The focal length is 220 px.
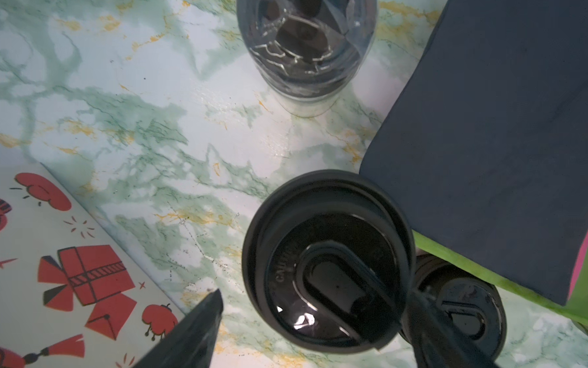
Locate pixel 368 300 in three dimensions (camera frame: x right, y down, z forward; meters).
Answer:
(0.034, 0.050, 0.099)

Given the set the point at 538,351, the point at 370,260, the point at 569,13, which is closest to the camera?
the point at 370,260

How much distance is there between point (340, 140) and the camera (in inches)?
8.20

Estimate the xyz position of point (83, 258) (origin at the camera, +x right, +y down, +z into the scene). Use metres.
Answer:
(-0.171, 0.057, 0.199)

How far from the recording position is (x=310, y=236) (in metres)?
0.098

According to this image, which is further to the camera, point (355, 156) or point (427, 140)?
point (355, 156)

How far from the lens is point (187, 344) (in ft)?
0.239

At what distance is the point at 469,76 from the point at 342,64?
3.75 inches

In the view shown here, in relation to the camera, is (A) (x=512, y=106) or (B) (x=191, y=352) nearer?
(B) (x=191, y=352)

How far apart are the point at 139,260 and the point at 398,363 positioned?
0.984ft

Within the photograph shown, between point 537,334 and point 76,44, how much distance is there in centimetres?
54.5

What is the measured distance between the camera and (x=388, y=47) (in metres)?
0.191

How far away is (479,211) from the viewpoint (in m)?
0.148

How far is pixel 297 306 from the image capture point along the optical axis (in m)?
0.105

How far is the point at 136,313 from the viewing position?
8.23 inches

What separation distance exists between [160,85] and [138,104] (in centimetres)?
2.7

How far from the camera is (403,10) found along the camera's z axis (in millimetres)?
185

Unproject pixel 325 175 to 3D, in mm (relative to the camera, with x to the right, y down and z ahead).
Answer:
(16, -4, 104)

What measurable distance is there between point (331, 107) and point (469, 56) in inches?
4.20

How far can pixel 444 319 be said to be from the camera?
75mm

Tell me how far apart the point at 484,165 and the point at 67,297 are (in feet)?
1.008

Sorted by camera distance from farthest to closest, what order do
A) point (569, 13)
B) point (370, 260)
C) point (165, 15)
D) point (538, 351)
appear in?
point (538, 351)
point (165, 15)
point (569, 13)
point (370, 260)

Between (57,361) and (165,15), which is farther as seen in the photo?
(165,15)
